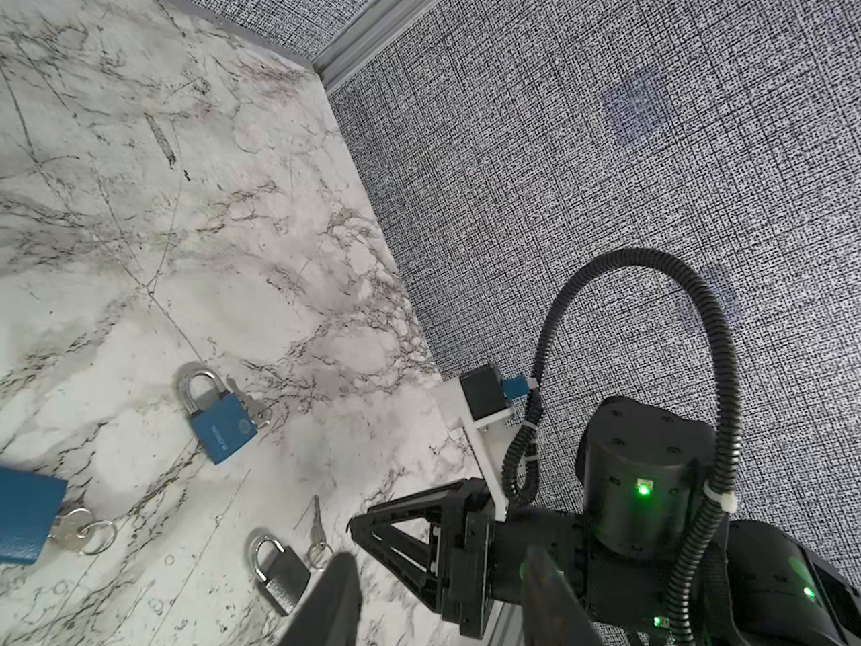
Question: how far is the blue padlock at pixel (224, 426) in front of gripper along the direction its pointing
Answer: Roughly 19.1 centimetres.

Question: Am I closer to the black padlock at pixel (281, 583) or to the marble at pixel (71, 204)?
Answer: The black padlock is nearest.

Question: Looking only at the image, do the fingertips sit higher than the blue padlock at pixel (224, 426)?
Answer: No.

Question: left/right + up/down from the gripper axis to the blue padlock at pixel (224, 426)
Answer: Shift 14.7 centimetres to the left and 11.8 centimetres down.

